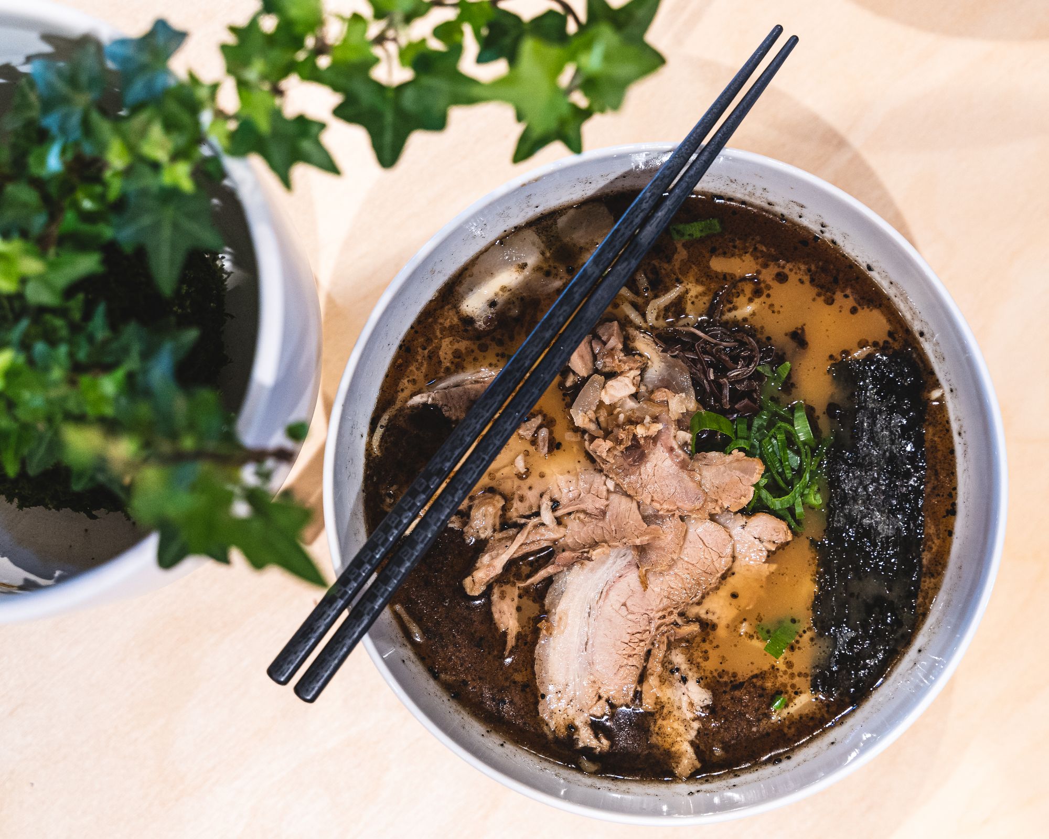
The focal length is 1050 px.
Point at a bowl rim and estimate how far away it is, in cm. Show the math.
Pixel: (993, 452)
Opposite edges: (364, 326), (983, 609)
Span in the image = √((983 - 364)² + (609 - 326)²) = 681 px
Physical span ≈ 19.8 cm
Depth = focal length × physical span / span in the image = 1050 × 19.8 / 681 = 30.5 cm
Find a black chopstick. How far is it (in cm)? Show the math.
Pixel: (536, 384)
Opposite edges: (305, 698), (793, 38)
Span in the image = √((793 - 305)² + (698 - 38)²) = 821 px
Physical span ≈ 22.3 cm
Depth = focal length × physical span / span in the image = 1050 × 22.3 / 821 = 28.5 cm
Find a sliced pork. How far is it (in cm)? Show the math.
Pixel: (616, 625)
Opposite edges: (540, 713), (708, 520)
Span in the image = √((708 - 540)² + (713 - 520)²) = 256 px
Physical span ≈ 8.3 cm
Depth = focal length × physical span / span in the image = 1050 × 8.3 / 256 = 34.0 cm
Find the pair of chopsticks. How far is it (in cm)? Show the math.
Pixel: (502, 388)
Opposite edges: (287, 681), (791, 36)
Span in the image = √((791 - 287)² + (681 - 36)²) = 819 px
Physical span ≈ 22.3 cm
Depth = focal length × physical span / span in the image = 1050 × 22.3 / 819 = 28.6 cm
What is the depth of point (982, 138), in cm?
34.4
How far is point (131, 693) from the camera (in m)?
0.345
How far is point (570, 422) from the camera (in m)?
0.341
